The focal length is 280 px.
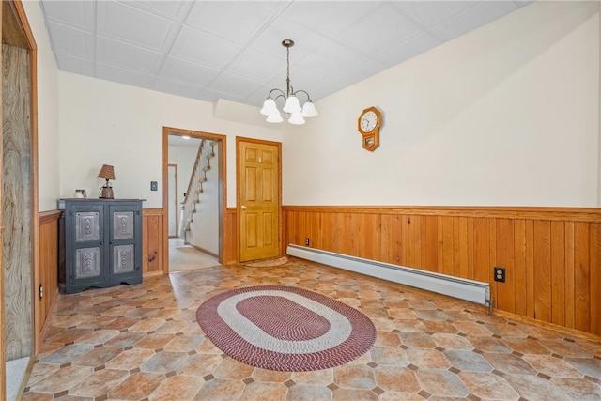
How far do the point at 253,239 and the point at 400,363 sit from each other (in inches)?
140

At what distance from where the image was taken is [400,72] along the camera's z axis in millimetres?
3414

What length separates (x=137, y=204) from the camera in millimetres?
3625

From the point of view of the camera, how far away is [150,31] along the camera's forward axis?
107 inches

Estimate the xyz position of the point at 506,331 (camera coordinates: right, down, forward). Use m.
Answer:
(1.69, 1.07, 2.29)

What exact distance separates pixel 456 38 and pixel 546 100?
1.09 m

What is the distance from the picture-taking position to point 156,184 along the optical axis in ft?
13.5

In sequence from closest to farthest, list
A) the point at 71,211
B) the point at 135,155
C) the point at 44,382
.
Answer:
1. the point at 44,382
2. the point at 71,211
3. the point at 135,155

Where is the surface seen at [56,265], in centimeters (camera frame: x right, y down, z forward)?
(-272, 72, 312)

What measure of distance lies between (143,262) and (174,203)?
180 inches

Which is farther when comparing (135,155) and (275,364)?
(135,155)

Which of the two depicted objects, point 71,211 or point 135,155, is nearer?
point 71,211

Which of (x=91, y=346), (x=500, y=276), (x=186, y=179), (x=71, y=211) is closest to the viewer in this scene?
(x=91, y=346)

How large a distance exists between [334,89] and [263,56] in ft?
4.45

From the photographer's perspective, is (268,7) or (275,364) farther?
(268,7)

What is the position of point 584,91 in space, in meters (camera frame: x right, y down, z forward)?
(2.20, -0.84, 2.17)

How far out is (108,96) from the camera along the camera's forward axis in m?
3.77

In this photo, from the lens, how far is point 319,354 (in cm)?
195

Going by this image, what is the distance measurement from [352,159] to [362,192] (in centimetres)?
51

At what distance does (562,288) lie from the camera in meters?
2.29

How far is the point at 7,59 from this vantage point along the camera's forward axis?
1.87 metres

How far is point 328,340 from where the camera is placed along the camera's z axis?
84.4 inches

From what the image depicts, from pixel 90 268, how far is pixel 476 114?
4.57m
